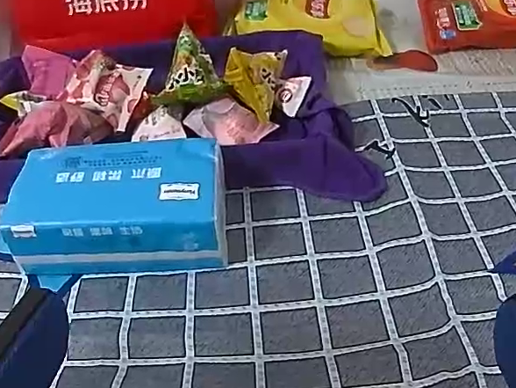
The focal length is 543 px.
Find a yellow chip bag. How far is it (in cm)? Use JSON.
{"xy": [311, 15], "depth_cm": 61.5}
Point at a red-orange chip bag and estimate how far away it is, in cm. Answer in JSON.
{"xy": [491, 15], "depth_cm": 62.5}
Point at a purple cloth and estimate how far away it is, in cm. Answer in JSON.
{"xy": [315, 160], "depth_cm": 42.5}
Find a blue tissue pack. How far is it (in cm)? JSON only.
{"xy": [117, 214], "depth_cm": 34.1}
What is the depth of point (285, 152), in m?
0.42
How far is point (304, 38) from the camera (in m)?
0.57
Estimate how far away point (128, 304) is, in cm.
34.8
